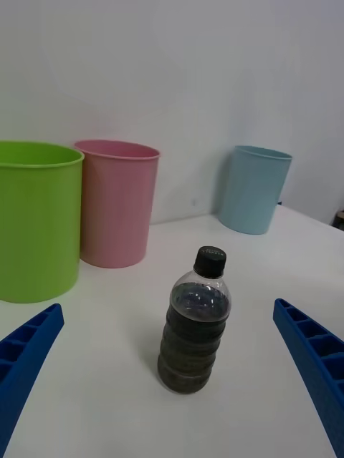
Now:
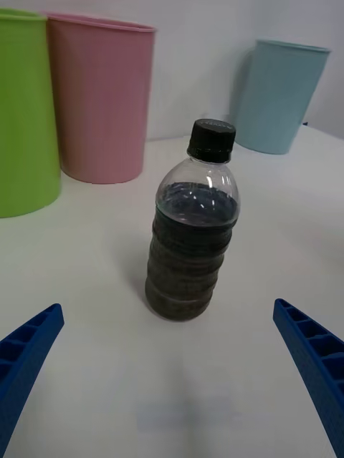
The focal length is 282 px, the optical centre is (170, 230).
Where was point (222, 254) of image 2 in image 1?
[219, 339]
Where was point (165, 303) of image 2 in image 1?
[176, 378]
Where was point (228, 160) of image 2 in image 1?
[221, 275]
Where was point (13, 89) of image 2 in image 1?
[58, 208]
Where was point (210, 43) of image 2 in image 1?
[198, 150]
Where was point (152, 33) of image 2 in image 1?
[156, 158]
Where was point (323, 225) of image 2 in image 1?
[299, 301]
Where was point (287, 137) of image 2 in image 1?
[264, 220]
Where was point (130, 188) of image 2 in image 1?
[137, 271]
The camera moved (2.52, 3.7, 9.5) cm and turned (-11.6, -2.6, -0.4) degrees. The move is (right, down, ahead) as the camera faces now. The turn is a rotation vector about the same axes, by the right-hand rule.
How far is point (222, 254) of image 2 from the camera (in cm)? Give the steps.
Match in image 1: (219, 339)
Lens distortion: small
Corrected for the turn = (219, 339) rotated by (11.6, 2.6, 0.4) degrees = (229, 278)
Parallax in y = 278 − 254 = 24 px
Pixels from centre = 278 − 230 = 48 px
Depth = (focal length × move down − pixels from centre × move ahead) / parallax = (282 × 3.7 − 48 × 9.5) / 24 = (1043.4 − 456) / 24 = 587.4 / 24 = 24.5 cm
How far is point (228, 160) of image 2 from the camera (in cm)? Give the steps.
Match in image 1: (221, 275)
Lens distortion: small
Corrected for the turn = (221, 275) rotated by (11.6, 2.6, 0.4) degrees = (234, 218)
Parallax in y = 218 − 160 = 58 px
Pixels from centre = 218 − 230 = -12 px
Depth = (focal length × move down − pixels from centre × move ahead) / parallax = (282 × 3.7 − (-12) × 9.5) / 58 = (1043.4 − (-114)) / 58 = 1157.4 / 58 = 20.0 cm
